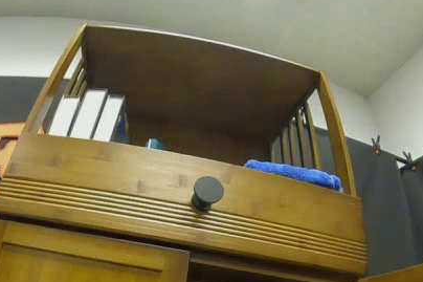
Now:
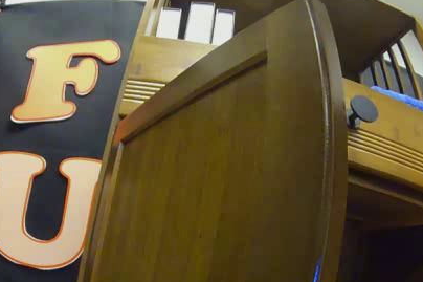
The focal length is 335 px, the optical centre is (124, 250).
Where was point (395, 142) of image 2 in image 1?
[251, 217]
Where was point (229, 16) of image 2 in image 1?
[118, 102]
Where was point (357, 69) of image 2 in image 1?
[269, 136]
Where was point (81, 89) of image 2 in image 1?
[3, 172]
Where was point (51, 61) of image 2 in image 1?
out of view
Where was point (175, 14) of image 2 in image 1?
[73, 102]
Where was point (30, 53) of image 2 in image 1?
out of view
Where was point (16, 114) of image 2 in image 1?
out of view
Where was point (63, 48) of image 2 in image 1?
out of view
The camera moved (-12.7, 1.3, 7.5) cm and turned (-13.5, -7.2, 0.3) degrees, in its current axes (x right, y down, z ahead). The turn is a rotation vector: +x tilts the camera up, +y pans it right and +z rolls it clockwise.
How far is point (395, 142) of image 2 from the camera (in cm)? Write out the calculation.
Same point in image 1: (251, 217)
Lens distortion: too large to triangulate
Estimated depth ~ 31.5 cm
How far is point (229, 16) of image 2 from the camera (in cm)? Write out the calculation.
Same point in image 1: (118, 102)
Lens distortion: too large to triangulate
Estimated depth ~ 42.9 cm
